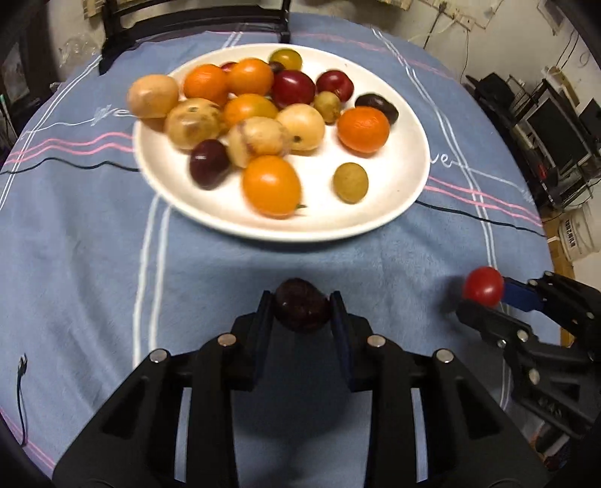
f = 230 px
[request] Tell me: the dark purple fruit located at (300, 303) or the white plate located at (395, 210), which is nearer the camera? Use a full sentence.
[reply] Comparing the dark purple fruit located at (300, 303) with the white plate located at (395, 210), the nearer to the camera is the dark purple fruit.
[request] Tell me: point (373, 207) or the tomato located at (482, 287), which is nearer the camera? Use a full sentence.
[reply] Comparing point (373, 207) with the tomato located at (482, 287), the nearer to the camera is the tomato located at (482, 287).
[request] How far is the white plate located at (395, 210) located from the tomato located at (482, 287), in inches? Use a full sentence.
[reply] The Euclidean distance from the white plate located at (395, 210) to the tomato located at (482, 287) measures 3.0 in.
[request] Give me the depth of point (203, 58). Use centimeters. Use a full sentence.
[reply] Point (203, 58) sits 17.6 cm from the camera.
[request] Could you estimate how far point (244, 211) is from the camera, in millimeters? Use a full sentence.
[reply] Point (244, 211) appears at a camera distance of 143 mm.
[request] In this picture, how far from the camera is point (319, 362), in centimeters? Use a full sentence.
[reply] Point (319, 362) sits 12.4 cm from the camera.
